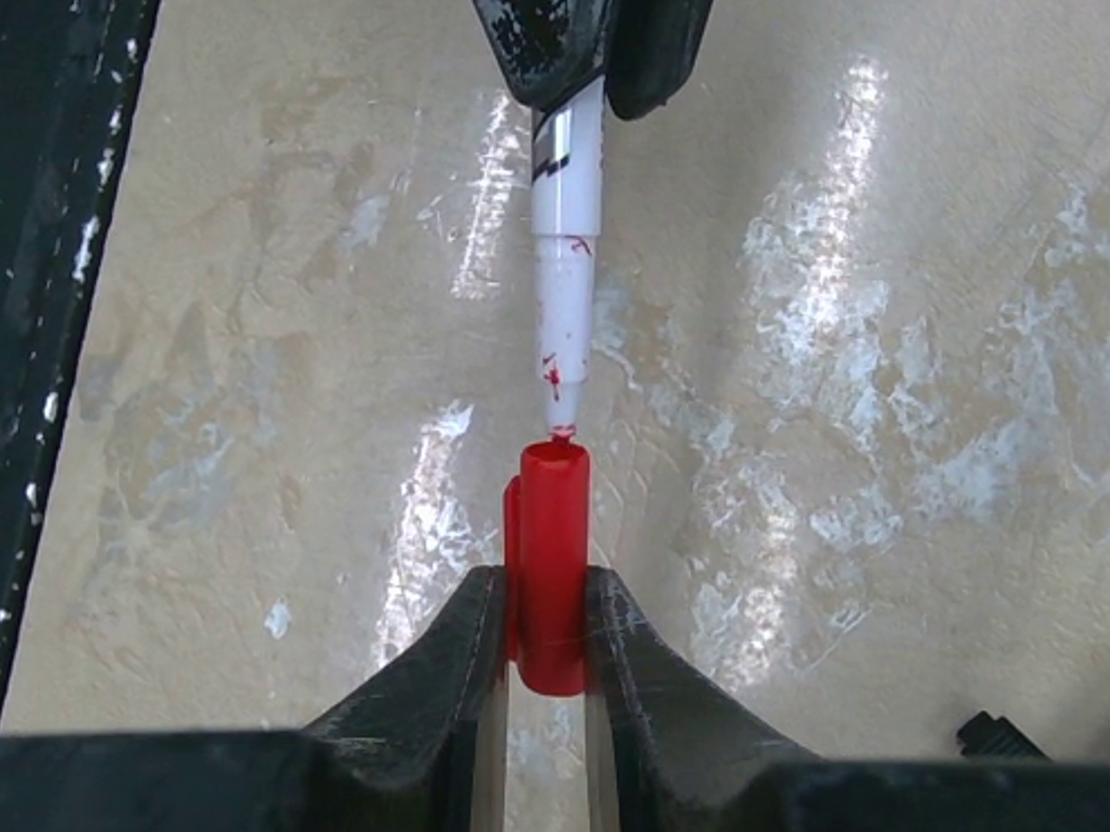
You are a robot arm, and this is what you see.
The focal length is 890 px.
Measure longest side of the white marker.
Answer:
4.7cm
